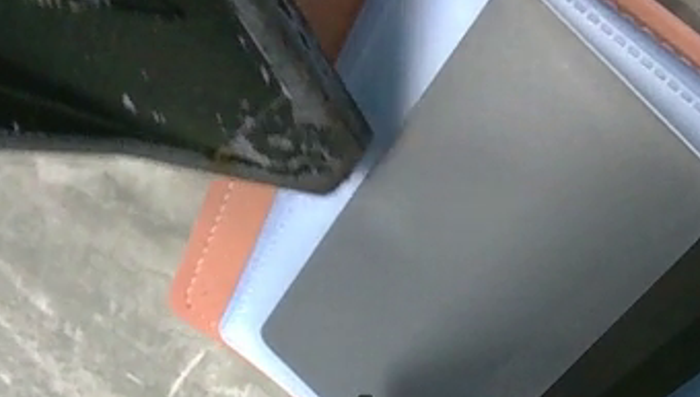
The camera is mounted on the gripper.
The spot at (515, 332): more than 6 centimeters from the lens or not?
yes
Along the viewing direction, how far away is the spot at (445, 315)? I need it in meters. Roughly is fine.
Maybe 0.14 meters.
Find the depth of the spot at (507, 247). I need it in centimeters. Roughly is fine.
13 centimeters, roughly.
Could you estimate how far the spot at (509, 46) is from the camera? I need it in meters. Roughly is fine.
Its depth is about 0.12 meters.
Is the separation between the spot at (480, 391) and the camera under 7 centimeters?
no
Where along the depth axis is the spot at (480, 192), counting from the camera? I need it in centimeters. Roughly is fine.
Approximately 13 centimeters.
